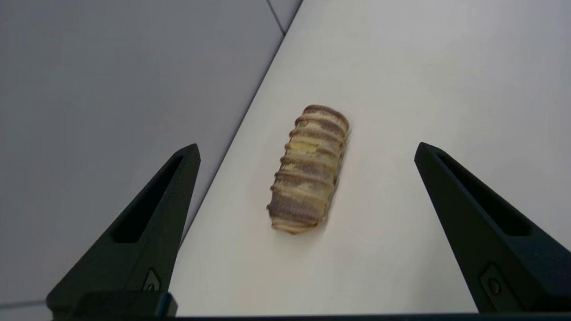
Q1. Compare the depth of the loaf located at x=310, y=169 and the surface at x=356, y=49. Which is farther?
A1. The surface at x=356, y=49.

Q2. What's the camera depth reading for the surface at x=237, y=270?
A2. 350 mm.

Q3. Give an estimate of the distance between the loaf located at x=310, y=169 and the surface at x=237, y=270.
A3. 157 mm.

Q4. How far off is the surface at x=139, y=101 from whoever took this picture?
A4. 294 mm.

